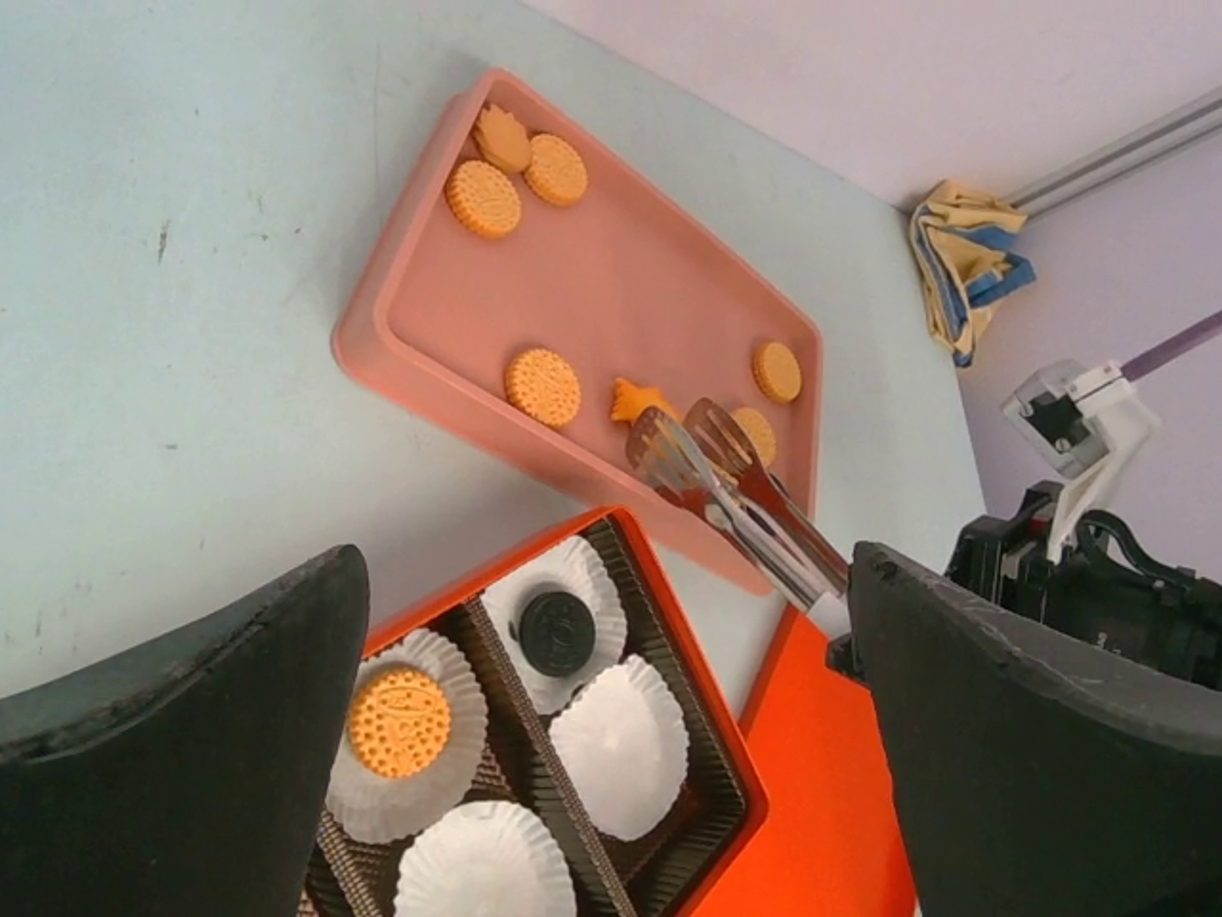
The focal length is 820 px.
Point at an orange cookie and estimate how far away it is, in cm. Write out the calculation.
Position in the image: (484, 201)
Endpoints: (455, 171), (513, 229)
Apparent size = sqrt((513 - 455)^2 + (229 - 171)^2) = 82 px
True size ≈ 4.6 cm
Distance = focal length * true size / apparent size = 820 * 4.6 / 82 = 46.0 cm
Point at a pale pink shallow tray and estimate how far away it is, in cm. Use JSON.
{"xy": [608, 285], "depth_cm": 55.2}
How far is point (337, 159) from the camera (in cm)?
45.8
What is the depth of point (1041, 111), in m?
0.778
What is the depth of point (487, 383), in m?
0.467
